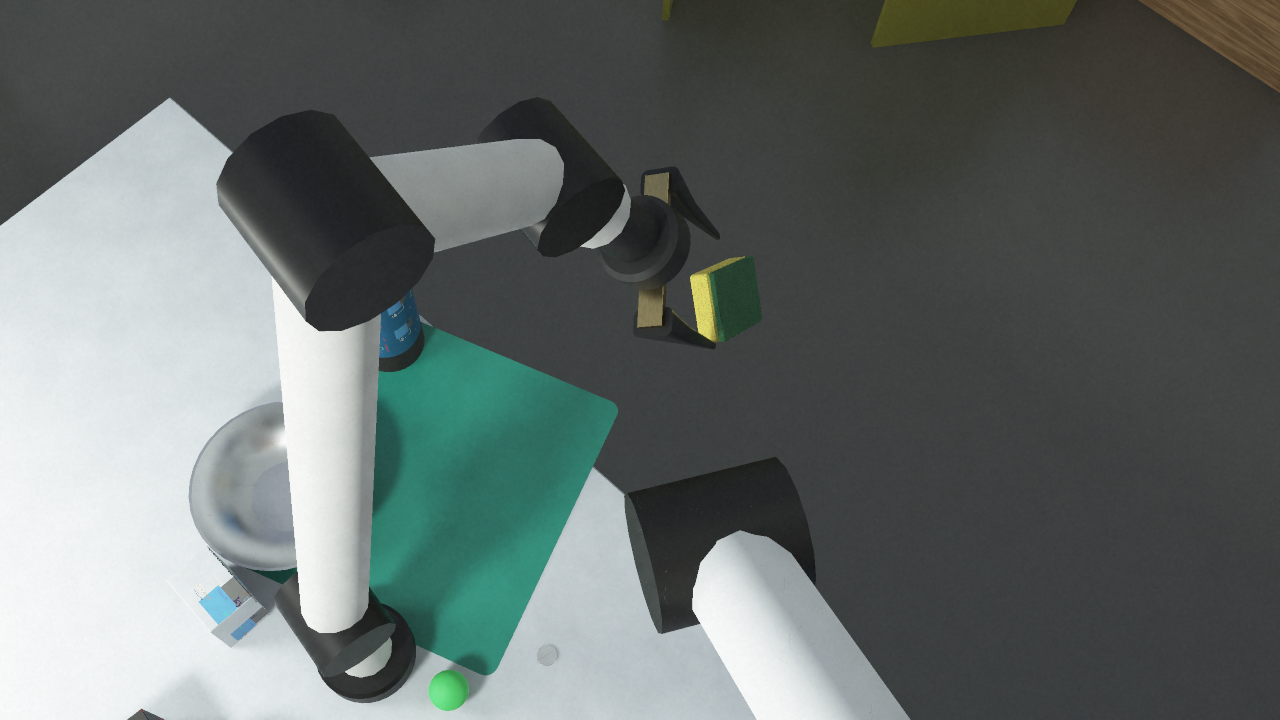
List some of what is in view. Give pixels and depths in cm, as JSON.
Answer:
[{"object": "sponge", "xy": [726, 298], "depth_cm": 108.2}, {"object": "ball", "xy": [448, 690], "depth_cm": 121.9}]

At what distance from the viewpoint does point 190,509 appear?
1275mm

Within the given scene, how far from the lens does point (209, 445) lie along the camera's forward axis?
1305mm

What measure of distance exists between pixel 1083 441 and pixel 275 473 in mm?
1473

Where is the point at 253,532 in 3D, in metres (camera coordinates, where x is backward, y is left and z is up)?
(-1.308, 0.408, -0.182)

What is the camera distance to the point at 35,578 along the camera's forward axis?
4.216 ft

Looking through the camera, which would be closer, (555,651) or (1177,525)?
(555,651)

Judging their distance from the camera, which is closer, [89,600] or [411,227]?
[411,227]

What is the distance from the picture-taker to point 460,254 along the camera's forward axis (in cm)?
231.0

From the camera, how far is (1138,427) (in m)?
2.227

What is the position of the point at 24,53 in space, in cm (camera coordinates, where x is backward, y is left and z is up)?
(-245.1, 121.9, 60.7)

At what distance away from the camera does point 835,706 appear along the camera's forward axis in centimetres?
62.9

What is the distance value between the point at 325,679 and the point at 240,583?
126 millimetres

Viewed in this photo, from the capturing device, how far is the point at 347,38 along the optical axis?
8.202 ft

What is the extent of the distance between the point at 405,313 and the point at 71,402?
0.398 m

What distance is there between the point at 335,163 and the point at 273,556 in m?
0.795

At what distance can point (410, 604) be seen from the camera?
129.0 centimetres

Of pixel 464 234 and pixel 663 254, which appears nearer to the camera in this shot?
pixel 464 234
